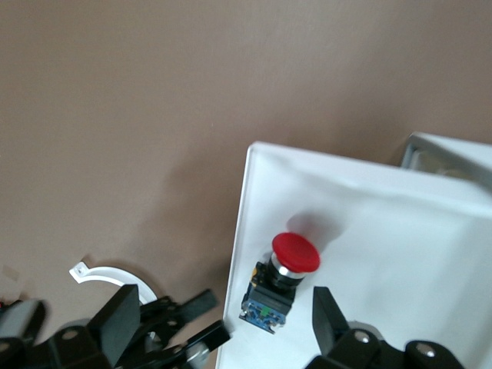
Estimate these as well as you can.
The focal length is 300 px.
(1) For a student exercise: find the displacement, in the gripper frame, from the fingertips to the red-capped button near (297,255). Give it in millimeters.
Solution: right 46, up 6 and forward 44
